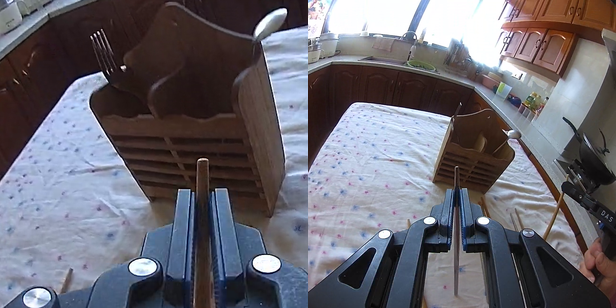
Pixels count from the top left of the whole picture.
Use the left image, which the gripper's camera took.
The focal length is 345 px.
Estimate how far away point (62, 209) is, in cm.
39.3
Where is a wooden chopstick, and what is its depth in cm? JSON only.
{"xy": [202, 174], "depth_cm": 13.6}
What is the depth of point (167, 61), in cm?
31.2
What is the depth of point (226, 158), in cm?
27.3
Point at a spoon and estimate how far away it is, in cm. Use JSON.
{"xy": [272, 23], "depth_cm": 25.1}
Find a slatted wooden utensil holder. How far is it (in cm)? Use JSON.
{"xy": [191, 135], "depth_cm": 27.1}
